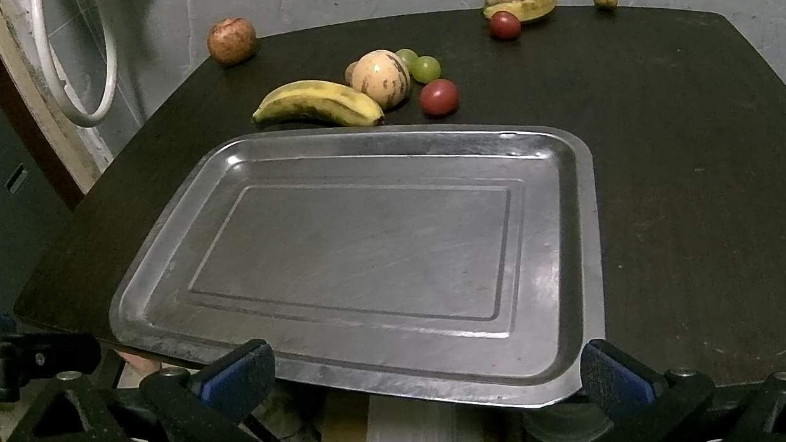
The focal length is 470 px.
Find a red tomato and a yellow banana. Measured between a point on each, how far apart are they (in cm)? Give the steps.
Red tomato: pixel (438, 97), depth ≈ 39.6 cm
Yellow banana: pixel (335, 103), depth ≈ 39.7 cm
Gap in the image plane ≈ 8.9 cm
Depth gap = 39.7 - 39.6 = 0.1 cm
Total distance = sqrt(gap in the image plane^2 + depth gap^2) = sqrt(8.9^2 + 0.1^2) = 8.9 cm
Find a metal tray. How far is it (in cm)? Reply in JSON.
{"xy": [434, 263], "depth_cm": 29.6}
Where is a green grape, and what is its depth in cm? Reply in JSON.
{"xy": [427, 68], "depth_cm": 44.2}
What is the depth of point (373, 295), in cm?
28.5
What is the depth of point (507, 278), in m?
0.280
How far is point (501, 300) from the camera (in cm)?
26.9
